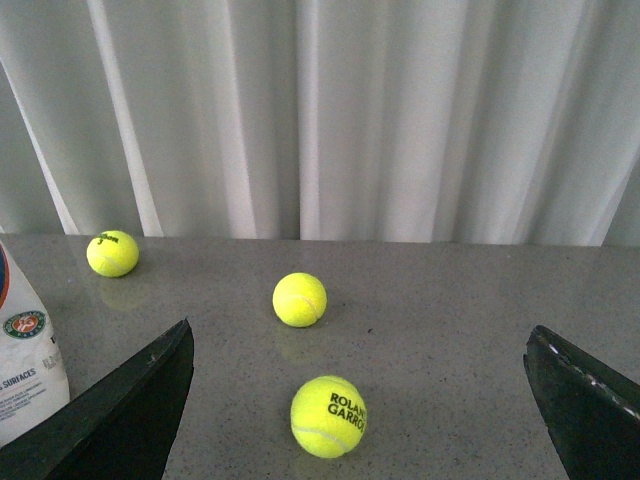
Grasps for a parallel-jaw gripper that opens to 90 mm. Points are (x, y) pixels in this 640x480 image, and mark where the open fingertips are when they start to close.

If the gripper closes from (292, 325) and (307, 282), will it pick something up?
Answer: Yes

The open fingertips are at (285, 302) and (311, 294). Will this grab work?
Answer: No

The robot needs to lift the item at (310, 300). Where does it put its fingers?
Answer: [[266, 299], [334, 305]]

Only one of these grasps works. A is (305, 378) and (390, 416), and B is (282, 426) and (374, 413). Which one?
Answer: B

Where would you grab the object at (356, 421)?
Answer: [[278, 416], [377, 421]]

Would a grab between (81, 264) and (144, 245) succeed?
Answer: Yes

